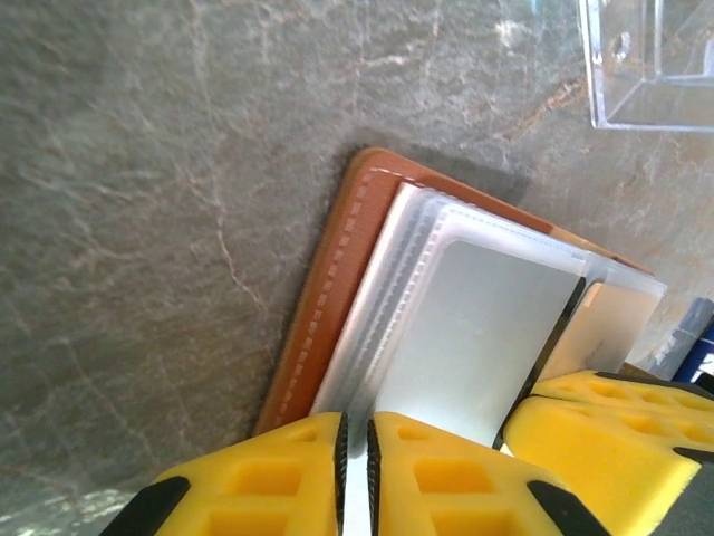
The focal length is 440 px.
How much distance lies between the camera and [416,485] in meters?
0.06

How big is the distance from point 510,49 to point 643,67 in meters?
0.07

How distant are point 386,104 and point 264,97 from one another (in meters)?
0.02

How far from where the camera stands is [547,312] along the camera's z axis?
11.2 cm

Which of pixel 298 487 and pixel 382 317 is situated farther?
pixel 382 317

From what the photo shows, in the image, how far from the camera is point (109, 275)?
6.0 centimetres

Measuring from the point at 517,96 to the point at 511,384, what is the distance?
7.3cm

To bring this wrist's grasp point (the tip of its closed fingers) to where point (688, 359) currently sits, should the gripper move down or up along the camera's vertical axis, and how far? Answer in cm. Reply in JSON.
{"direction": "down", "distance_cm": 4.0}

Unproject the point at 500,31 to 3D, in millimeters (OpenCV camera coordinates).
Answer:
(30, -47, 87)

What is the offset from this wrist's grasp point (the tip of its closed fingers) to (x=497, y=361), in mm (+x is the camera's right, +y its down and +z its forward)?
(35, -12, 15)

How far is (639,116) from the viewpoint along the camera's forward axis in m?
0.14

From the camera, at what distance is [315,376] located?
8.5 cm

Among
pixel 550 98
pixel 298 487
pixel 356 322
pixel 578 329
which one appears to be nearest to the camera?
pixel 298 487

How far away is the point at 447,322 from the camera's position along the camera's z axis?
0.303 feet

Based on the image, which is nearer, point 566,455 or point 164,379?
point 164,379

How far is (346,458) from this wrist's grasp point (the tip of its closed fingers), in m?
0.008

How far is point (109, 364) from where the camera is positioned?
6.5cm

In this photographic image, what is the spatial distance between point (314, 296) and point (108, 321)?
0.107 ft

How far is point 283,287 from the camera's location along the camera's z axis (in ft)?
0.26

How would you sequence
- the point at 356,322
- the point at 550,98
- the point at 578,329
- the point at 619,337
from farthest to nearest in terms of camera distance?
1. the point at 619,337
2. the point at 578,329
3. the point at 550,98
4. the point at 356,322

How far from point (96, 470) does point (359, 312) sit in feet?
0.17

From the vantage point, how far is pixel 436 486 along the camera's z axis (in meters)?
0.07

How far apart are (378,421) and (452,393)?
0.092ft

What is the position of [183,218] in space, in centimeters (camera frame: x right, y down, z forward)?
(-2.4, -0.7, 6.3)

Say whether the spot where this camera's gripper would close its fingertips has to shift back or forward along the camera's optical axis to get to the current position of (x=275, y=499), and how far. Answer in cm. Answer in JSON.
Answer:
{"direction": "back", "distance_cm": 3.5}

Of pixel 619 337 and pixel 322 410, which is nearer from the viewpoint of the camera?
pixel 322 410

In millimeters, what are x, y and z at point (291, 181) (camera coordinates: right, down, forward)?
(-10, -14, 72)
